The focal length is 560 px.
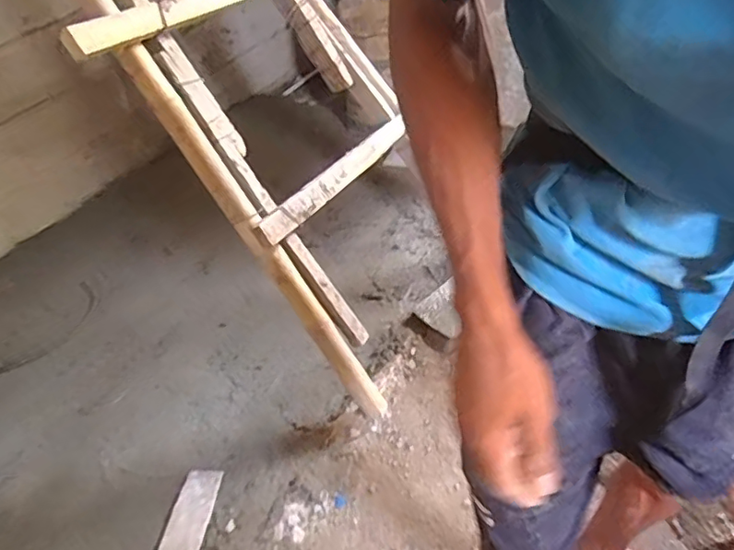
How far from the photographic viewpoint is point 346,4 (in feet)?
6.876

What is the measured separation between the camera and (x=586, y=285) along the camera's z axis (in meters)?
0.466

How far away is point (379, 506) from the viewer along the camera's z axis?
119.1 centimetres

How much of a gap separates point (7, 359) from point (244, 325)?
2.332 feet

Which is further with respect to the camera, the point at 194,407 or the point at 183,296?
the point at 183,296

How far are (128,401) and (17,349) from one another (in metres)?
0.495

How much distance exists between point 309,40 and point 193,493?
112.3 centimetres

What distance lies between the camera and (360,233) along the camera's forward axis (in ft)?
6.493

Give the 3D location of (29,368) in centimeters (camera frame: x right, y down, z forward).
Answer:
(-98.0, 27.3, 168.8)

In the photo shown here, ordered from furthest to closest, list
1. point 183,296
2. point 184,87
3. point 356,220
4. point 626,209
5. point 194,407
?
point 356,220
point 183,296
point 194,407
point 184,87
point 626,209

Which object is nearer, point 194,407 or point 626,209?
point 626,209

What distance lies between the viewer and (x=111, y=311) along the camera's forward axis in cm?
181.1

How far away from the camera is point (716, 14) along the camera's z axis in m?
0.197

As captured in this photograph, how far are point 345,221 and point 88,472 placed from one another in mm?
1099

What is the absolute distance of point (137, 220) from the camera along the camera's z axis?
86.50 inches

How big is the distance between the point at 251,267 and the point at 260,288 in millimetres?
116

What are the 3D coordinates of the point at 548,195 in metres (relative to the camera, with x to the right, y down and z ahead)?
(0.147, -0.064, 0.448)

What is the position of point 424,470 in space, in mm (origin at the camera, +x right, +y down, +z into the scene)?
(130, 439, 1243)

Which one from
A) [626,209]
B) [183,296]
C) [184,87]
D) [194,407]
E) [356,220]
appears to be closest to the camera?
[626,209]

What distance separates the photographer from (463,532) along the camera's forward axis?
112.9cm

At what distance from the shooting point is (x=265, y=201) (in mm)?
1200

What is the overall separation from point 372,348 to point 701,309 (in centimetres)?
110.7

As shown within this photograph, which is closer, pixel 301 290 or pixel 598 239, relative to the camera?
pixel 598 239
